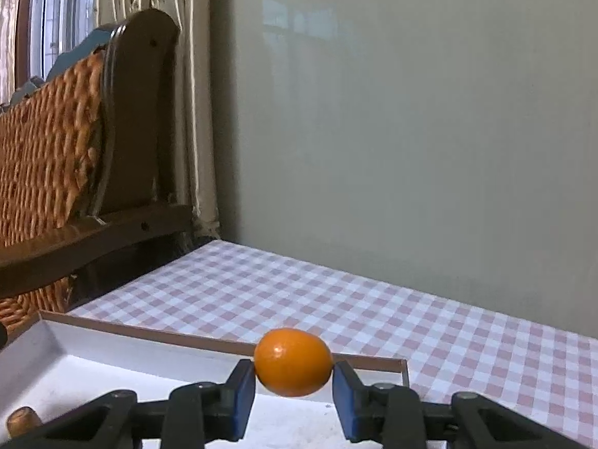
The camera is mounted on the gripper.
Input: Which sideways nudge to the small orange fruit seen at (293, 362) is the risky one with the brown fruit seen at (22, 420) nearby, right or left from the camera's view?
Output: Left
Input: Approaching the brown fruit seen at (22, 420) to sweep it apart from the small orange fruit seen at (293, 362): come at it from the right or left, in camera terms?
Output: Right
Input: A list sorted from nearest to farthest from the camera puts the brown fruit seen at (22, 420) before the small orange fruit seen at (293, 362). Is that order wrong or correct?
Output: Wrong
